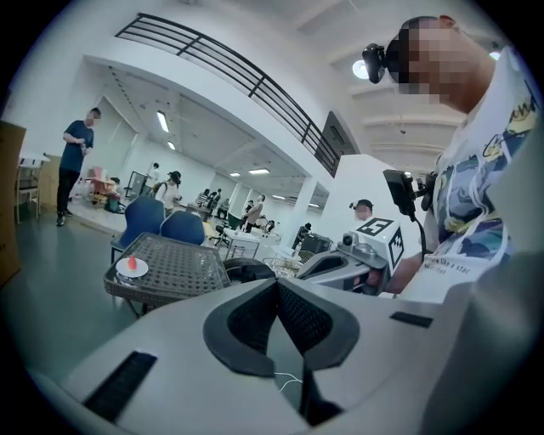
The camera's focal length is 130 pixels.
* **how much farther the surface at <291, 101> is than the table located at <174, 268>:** 1.77 m
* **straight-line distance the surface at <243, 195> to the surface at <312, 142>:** 3.69 m
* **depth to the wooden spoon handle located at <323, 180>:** no wooden spoon handle visible
